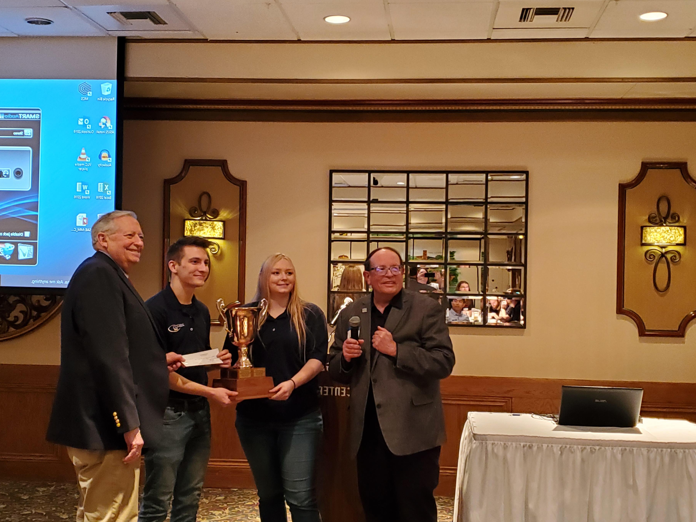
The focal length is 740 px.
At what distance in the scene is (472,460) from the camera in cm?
353

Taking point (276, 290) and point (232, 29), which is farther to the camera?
point (232, 29)

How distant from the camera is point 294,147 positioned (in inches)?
213

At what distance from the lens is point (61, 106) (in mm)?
4781

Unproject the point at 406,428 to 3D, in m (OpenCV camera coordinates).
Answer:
(0.27, 0.76, 3.37)

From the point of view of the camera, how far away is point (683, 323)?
512 centimetres

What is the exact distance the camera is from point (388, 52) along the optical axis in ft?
15.6

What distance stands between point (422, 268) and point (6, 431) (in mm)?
3271

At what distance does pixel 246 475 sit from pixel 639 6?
3.95 metres

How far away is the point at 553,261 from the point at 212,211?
248cm

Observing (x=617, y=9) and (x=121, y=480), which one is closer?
(x=121, y=480)

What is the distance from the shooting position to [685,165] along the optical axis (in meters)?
5.16

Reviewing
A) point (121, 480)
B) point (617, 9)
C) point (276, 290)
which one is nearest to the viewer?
point (121, 480)

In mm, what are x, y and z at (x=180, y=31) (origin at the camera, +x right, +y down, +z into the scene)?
(-1053, -1441, 4645)

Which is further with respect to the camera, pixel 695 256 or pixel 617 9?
pixel 695 256

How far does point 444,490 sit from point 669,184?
2.66 metres

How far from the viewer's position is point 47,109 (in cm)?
478

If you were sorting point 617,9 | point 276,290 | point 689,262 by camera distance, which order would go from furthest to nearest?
1. point 689,262
2. point 617,9
3. point 276,290

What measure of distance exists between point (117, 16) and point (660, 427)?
3784 millimetres

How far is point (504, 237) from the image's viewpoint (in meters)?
5.28

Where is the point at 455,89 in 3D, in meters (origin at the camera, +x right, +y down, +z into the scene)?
(0.71, -1.14, 4.90)

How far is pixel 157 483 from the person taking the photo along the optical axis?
10.3ft

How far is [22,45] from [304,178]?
2072 millimetres
